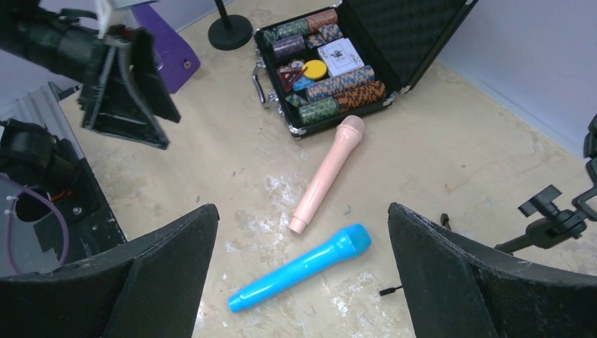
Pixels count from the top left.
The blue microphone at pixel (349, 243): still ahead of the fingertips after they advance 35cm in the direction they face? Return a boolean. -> false
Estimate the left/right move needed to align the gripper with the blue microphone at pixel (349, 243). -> 6.9cm to the right
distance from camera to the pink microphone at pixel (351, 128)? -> approx. 53.9cm
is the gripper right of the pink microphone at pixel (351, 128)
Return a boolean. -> false
